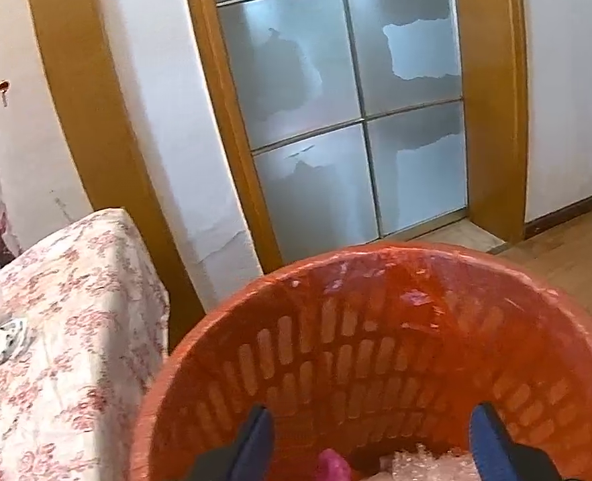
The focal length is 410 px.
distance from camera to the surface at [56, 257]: 483 millimetres
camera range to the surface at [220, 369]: 280 millimetres
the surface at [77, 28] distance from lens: 759 millimetres
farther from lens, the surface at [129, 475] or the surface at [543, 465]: the surface at [129, 475]
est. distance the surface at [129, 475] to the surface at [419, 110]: 1550 millimetres
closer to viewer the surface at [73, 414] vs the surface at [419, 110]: the surface at [73, 414]
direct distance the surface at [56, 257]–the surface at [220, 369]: 343 millimetres
